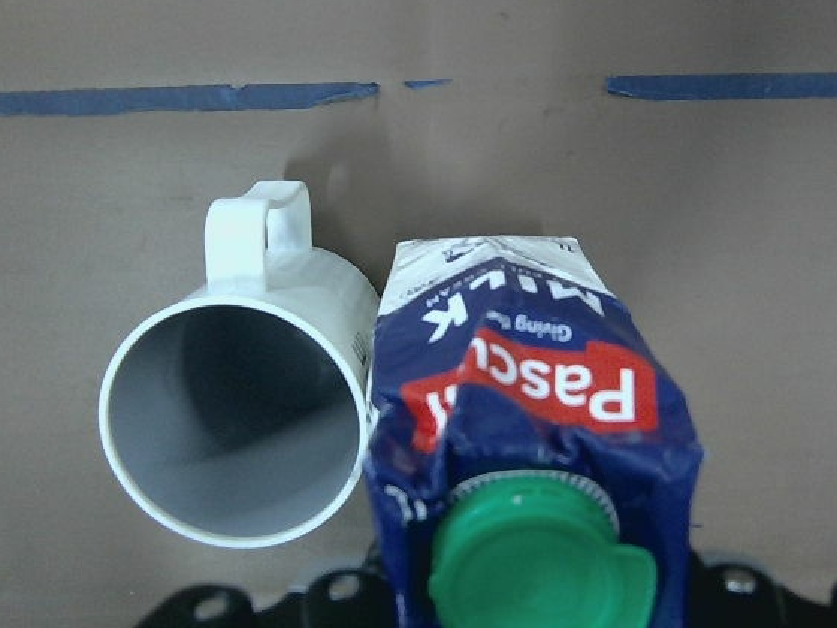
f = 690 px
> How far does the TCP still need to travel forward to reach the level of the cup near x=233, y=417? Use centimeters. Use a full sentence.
The remaining forward travel before the fingers are even with the cup near x=233, y=417 is 12.1 cm.
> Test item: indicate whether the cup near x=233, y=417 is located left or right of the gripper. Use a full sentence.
Compared with the jaws, the cup near x=233, y=417 is off to the left.
